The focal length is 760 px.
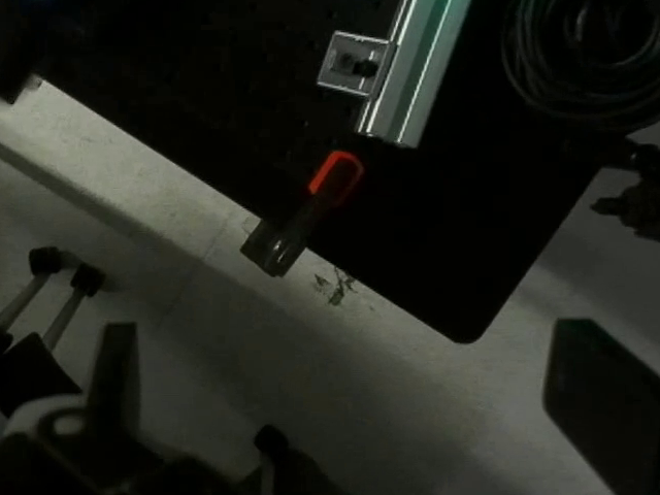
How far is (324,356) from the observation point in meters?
1.422

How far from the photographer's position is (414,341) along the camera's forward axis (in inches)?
56.81

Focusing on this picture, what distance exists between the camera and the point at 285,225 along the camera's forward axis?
1.865ft

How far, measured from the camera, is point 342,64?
559 millimetres

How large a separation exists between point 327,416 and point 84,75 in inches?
39.99

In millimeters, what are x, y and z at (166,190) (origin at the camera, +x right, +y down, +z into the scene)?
(-293, -103, 1331)

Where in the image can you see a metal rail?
(430, 31)

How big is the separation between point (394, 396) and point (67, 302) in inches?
24.90

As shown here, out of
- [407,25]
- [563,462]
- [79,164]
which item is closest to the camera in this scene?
[407,25]

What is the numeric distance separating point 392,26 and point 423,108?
6.7 cm

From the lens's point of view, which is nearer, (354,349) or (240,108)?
(240,108)

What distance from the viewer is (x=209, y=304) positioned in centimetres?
137.4

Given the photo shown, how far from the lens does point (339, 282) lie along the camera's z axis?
1404 mm

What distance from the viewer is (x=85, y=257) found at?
132.5 centimetres

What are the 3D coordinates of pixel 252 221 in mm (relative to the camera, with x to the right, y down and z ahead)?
(-142, -48, 1364)

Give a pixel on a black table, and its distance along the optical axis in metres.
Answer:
[223,85], 0.558 metres

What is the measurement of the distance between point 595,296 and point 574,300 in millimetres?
38

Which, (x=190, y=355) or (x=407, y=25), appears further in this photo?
(x=190, y=355)

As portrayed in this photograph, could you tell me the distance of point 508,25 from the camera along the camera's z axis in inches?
21.96
